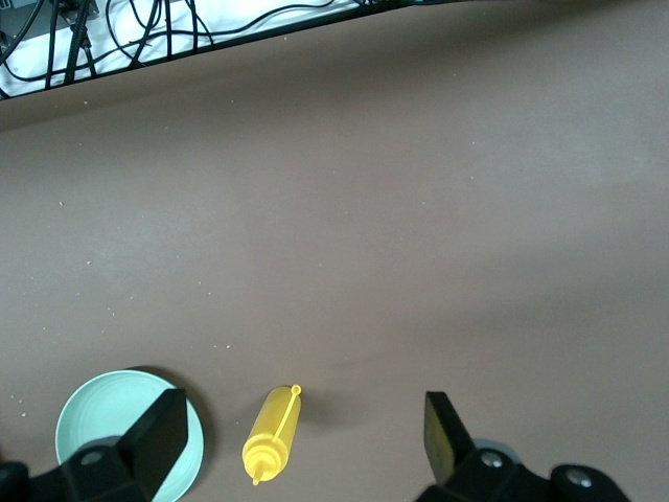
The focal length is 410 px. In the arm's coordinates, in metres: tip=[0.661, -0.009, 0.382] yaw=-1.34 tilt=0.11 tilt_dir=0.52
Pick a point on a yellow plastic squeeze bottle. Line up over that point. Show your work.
Yellow plastic squeeze bottle: at (266, 452)
Going straight down, the gripper lands at: (335, 293)
Offset right in the picture ≈ -0.068 m
Offset up in the picture ≈ -0.142 m
Picture right, in the arm's axes = (cos(yaw), sin(yaw)) = (cos(-1.34), sin(-1.34)) = (0.229, -0.973)
Picture up, in the arm's axes = (-sin(yaw), cos(yaw)) = (0.973, 0.229)
Move = offset right × picture right + offset up × picture up = -0.068 × (0.229, -0.973) + (-0.142) × (0.973, 0.229) = (-0.154, 0.034) m
Target = tip + move = (0.661, -0.009) + (-0.154, 0.034) = (0.507, 0.025) m
Distance to move = √((-0.154)² + 0.034²) = 0.158 m
Lined up already (within 0.02 m)? 0.158 ≥ 0.02, so no
